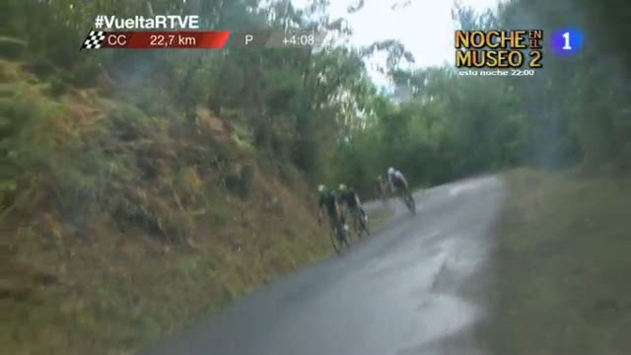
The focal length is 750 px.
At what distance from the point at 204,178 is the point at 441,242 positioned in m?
5.72

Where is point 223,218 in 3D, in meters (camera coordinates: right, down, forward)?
(-2.02, 0.90, 16.34)

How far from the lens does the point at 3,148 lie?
8414mm

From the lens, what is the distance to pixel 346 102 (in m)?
30.0

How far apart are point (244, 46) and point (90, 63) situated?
727 centimetres

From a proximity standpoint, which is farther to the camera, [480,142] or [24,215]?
[480,142]

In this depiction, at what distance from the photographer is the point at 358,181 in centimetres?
4453

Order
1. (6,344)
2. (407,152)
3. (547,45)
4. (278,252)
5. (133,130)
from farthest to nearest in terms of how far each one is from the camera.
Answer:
(407,152) → (547,45) → (278,252) → (133,130) → (6,344)

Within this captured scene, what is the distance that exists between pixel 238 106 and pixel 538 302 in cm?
1482

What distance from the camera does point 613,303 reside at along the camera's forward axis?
7.64 meters

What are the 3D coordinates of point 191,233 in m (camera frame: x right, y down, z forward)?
(-2.36, 1.07, 14.25)

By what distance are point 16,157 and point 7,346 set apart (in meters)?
2.25

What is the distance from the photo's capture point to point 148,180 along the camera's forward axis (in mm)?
14211

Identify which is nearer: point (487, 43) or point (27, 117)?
point (27, 117)

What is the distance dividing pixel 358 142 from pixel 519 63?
22.9 m

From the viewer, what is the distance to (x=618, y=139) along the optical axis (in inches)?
1014

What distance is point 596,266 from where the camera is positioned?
31.0 ft

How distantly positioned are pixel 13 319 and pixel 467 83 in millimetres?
55570

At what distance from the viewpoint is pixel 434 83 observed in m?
65.5

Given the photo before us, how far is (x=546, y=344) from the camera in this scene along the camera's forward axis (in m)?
6.72

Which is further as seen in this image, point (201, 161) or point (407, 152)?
point (407, 152)

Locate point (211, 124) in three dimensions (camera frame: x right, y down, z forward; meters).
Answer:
(-2.68, -1.38, 19.23)

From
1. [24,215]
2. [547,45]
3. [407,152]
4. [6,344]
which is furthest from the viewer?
[407,152]
